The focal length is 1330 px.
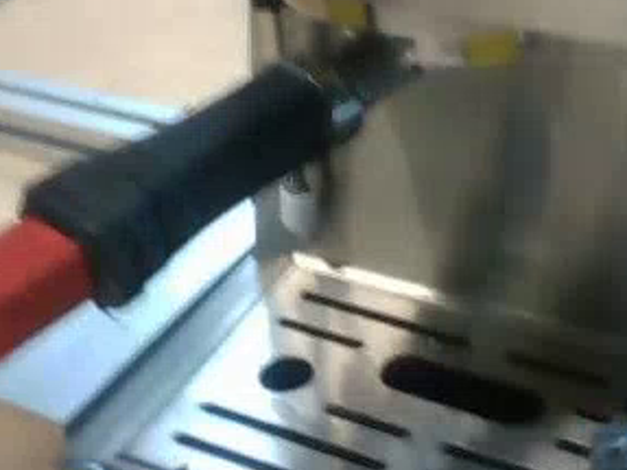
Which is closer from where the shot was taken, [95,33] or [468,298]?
[468,298]

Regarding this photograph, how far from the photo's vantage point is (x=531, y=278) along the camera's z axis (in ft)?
1.451

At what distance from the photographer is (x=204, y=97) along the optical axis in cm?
72.3

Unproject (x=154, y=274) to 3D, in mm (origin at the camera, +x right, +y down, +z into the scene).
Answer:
(-34, 8, 282)

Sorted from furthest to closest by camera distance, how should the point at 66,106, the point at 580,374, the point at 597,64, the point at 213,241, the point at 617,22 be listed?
the point at 66,106 → the point at 213,241 → the point at 580,374 → the point at 597,64 → the point at 617,22

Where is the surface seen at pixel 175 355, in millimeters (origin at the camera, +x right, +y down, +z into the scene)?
(-47, 42, 462)

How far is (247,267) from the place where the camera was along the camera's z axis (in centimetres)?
49.9

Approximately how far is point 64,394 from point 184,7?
414 mm

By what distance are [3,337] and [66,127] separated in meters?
0.403

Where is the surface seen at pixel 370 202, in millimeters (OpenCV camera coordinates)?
(20, -11, 461)

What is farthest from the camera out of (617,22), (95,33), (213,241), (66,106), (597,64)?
(95,33)

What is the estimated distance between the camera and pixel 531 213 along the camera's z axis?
1.404 ft

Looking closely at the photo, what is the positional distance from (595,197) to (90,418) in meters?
0.182

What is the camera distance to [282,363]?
45.1 centimetres

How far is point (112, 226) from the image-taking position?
27.2 centimetres

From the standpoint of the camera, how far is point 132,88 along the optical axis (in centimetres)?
73.7

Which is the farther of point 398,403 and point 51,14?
point 51,14

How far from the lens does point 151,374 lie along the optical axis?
45.5cm

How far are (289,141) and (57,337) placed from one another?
19.9 cm

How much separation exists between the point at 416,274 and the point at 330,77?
0.528ft

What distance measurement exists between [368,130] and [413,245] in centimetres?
4.6

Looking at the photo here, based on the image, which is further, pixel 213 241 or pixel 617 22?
pixel 213 241

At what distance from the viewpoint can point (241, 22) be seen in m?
0.795
